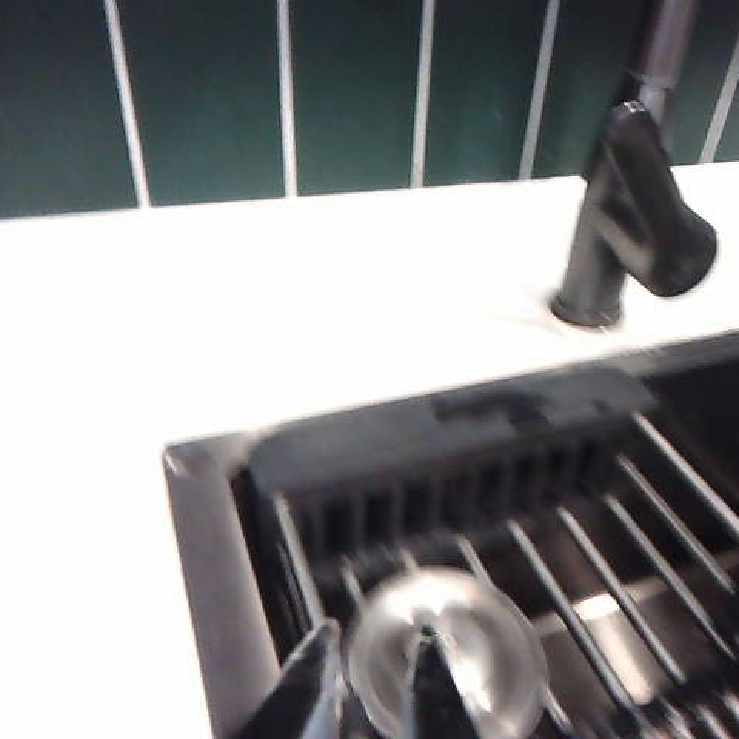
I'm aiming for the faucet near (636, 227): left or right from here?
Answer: right
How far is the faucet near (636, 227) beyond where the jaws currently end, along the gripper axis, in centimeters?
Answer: 28.1 cm
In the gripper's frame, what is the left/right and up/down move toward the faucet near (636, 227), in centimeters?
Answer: right 10.3 cm; down 2.8 cm
